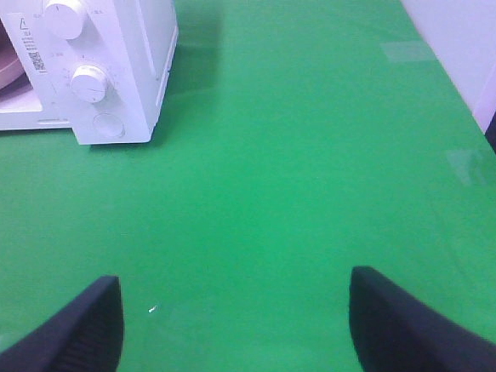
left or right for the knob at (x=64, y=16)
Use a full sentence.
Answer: To center on the knob at (x=64, y=16), the arm must translate left.
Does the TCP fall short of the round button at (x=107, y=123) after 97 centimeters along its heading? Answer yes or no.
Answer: no
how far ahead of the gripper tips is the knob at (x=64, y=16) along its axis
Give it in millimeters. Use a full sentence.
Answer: Ignoring sideways offset, the knob at (x=64, y=16) is ahead of the fingertips along the tool axis by 333 millimeters.
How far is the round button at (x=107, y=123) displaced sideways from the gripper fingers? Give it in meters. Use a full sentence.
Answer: The lateral shift required before the jaws line up with the round button at (x=107, y=123) is 0.141 meters to the left.
